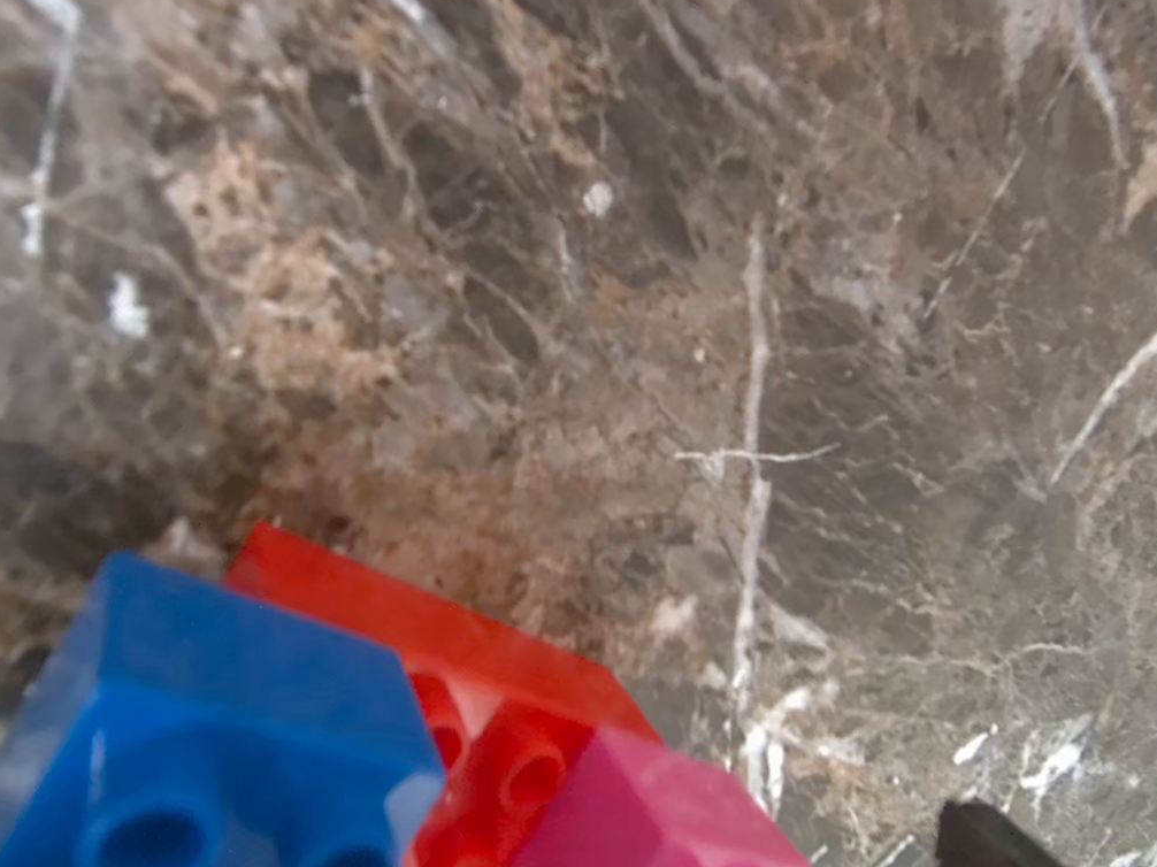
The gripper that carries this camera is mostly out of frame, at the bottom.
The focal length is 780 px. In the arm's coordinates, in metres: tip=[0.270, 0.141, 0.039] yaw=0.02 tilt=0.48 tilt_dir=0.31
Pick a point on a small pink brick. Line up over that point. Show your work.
Small pink brick: pixel (648, 848)
Where the gripper would land: (568, 854)
Error right in the image ≈ 0.006 m
Error up in the image ≈ 0.005 m
Image right, in the arm's axes = (cos(yaw), sin(yaw)) = (cos(0.02), sin(0.02)) = (1.000, 0.020)
Image up, in the arm's axes = (-sin(yaw), cos(yaw)) = (-0.020, 1.000)
Move = error right · image right + error up · image up = 0.006 · (1.000, 0.020) + 0.005 · (-0.020, 1.000) = (0.006, 0.005) m
Goal = tip + move = (0.270, 0.141) + (0.006, 0.005) = (0.276, 0.146) m
Length of the move = √(0.006² + 0.005²) = 0.008 m
Lined up before moving (within 0.02 m)? 0.008 < 0.02, so yes
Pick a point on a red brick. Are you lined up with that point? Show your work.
Red brick: pixel (422, 634)
Where the gripper would land: (568, 854)
Error right in the image ≈ -0.013 m
Error up in the image ≈ 0.024 m
Image right, in the arm's axes = (cos(yaw), sin(yaw)) = (cos(0.02), sin(0.02)) = (1.000, 0.020)
Image up, in the arm's axes = (-sin(yaw), cos(yaw)) = (-0.020, 1.000)
Move = error right · image right + error up · image up = -0.013 · (1.000, 0.020) + 0.024 · (-0.020, 1.000) = (-0.013, 0.024) m
Goal = tip + move = (0.270, 0.141) + (-0.013, 0.024) = (0.257, 0.165) m
Length of the move = √((-0.013)² + 0.024²) = 0.027 m
Lined up (within 0.02 m)? 0.027 ≥ 0.02, so no
